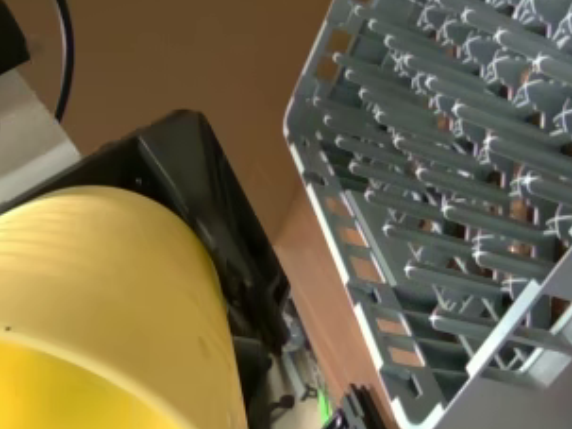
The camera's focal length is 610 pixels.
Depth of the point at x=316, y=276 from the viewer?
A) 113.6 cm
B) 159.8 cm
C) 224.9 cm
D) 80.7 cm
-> D
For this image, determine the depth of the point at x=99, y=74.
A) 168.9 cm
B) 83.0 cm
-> B
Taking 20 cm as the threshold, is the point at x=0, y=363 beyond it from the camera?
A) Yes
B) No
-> B
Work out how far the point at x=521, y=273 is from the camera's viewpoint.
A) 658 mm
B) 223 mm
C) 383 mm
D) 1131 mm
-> C
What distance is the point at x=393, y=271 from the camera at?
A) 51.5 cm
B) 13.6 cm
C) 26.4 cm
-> A
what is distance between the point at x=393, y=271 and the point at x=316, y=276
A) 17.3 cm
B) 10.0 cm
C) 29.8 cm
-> C
